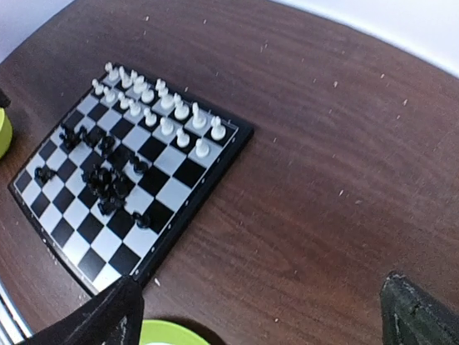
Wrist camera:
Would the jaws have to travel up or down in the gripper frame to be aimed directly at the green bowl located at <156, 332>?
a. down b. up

a.

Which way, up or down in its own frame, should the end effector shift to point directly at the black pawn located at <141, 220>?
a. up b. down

b.

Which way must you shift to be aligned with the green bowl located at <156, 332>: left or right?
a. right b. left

b.

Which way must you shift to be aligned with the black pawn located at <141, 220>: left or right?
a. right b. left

b.

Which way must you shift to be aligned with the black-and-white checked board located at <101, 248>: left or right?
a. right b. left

b.

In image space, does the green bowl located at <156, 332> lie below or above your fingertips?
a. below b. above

a.

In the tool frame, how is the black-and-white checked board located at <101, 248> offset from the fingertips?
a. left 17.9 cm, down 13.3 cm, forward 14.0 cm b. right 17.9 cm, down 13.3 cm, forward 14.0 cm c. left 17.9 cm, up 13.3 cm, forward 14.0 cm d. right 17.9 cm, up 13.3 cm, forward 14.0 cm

a.

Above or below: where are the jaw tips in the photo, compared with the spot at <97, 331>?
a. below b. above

b.

